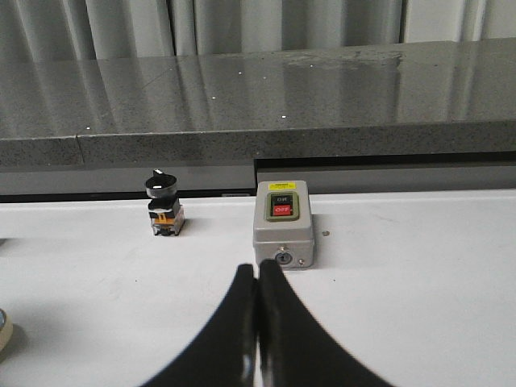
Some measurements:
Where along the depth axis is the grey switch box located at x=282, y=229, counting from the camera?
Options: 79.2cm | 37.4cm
37.4cm
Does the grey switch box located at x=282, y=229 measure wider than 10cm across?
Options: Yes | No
No
